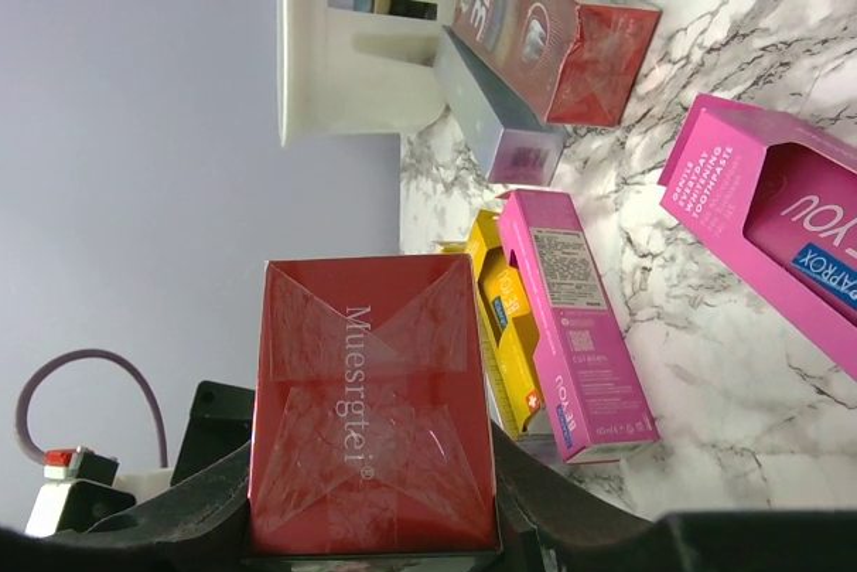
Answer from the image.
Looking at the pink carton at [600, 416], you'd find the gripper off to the left in this shot.
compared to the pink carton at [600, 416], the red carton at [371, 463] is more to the left in this shot.
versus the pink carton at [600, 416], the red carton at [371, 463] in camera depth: closer
